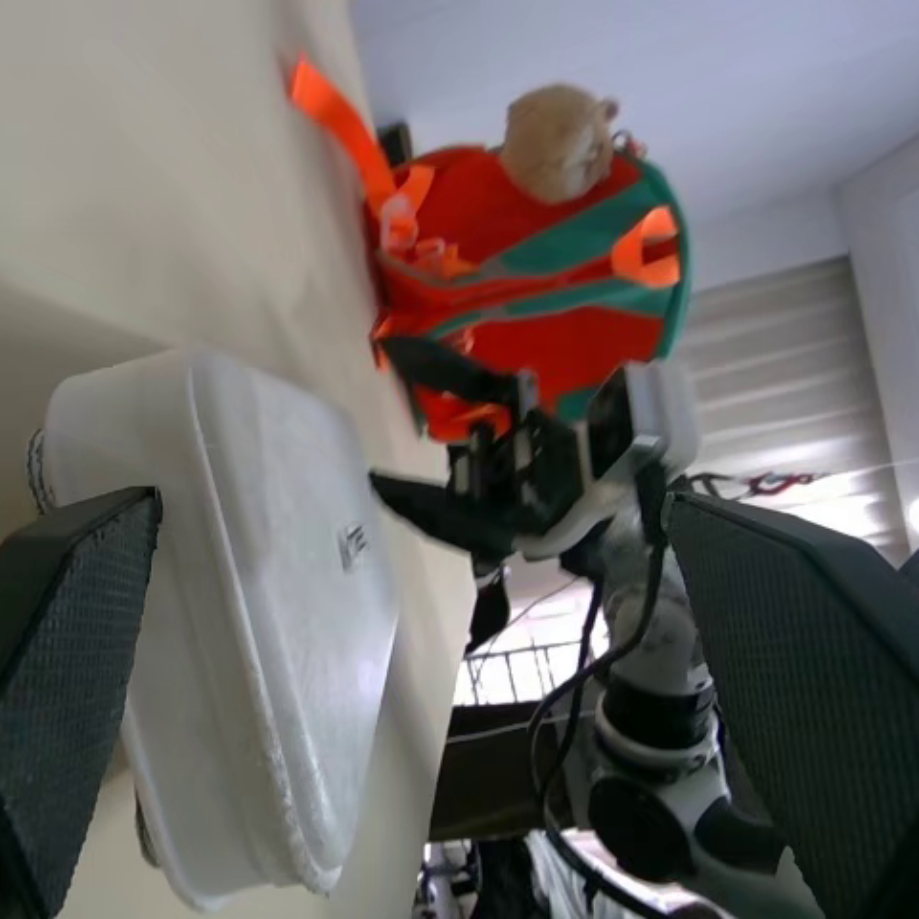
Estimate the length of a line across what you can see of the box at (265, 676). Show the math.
Real span ≈ 8.4 cm
Edge pixels: (158, 355), (336, 885)
Span in the image = √((336 − 158)² + (885 − 355)²) = 559 px
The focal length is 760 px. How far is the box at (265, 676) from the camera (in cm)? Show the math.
Distance from the camera = focal length × real span / span in the image = 760 × 8.4 / 559 = 11.4 cm
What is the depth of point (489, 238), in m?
0.545
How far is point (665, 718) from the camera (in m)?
0.381
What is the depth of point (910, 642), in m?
0.061
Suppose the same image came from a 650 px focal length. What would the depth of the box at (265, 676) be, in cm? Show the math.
Distance from the camera = focal length × real span / span in the image = 650 × 8.4 / 559 = 9.8 cm
